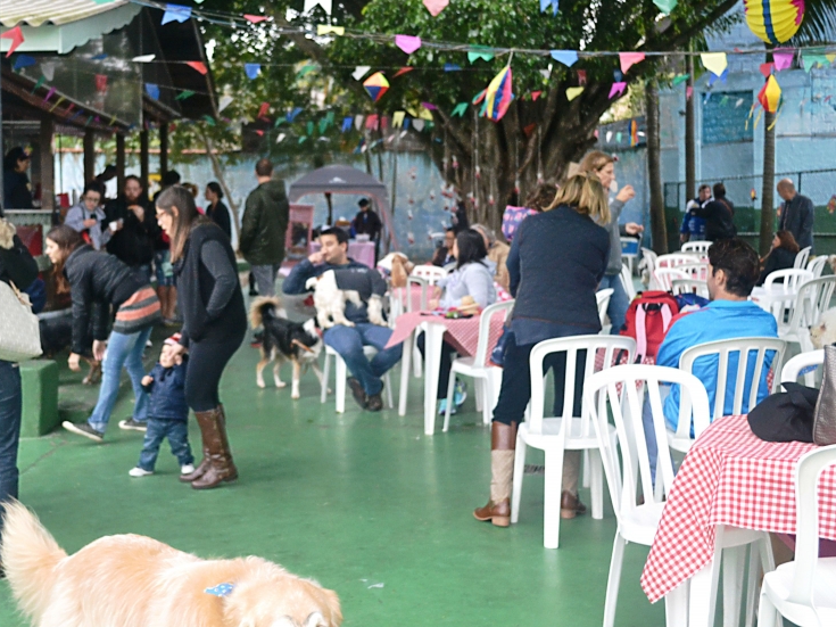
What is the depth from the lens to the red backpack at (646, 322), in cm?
512.1
